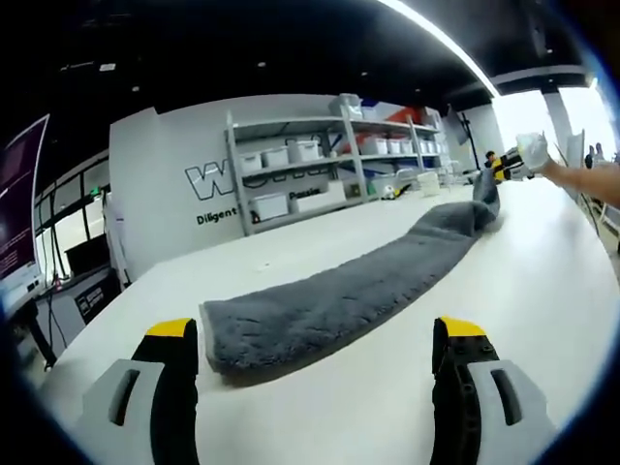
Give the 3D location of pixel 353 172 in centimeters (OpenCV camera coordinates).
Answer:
(64.2, -96.6, 325.6)

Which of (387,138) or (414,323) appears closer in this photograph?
(414,323)

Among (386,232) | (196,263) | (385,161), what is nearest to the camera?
(386,232)

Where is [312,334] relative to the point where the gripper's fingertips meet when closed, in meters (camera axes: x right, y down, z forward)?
(0.001, 0.038, 0.036)

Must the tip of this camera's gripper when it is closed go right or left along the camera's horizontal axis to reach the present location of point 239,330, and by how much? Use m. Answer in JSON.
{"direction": "left", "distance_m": 0.064}

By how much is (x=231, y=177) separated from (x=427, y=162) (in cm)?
424.7

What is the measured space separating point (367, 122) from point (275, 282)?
3.075m

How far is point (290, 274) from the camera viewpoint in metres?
0.358

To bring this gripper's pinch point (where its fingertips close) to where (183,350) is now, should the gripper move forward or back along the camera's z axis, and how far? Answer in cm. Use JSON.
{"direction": "back", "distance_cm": 5.5}

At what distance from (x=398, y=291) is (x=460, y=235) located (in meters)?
0.189

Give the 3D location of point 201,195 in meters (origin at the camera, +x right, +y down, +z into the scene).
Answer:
(-1.433, -0.466, 2.328)

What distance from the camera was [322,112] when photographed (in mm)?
3036

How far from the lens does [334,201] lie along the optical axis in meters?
2.691

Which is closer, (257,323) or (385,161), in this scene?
(257,323)

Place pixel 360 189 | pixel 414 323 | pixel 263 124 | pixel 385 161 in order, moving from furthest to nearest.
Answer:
pixel 385 161 → pixel 360 189 → pixel 263 124 → pixel 414 323

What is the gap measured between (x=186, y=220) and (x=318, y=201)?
5.622 feet

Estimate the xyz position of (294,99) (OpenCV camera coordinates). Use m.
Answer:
(-0.307, -2.126, 2.810)

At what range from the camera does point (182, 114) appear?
2.058 metres

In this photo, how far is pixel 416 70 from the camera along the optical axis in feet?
7.909

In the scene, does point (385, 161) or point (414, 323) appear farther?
point (385, 161)

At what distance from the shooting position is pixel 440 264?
22.7 cm

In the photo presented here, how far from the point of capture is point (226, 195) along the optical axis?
2476 mm

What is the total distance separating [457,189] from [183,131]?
3.049 metres

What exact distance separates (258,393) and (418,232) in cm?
36.0

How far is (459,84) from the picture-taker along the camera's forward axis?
2732mm

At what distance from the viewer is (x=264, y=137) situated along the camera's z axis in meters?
2.612

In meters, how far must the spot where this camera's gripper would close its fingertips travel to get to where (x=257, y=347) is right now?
0.067
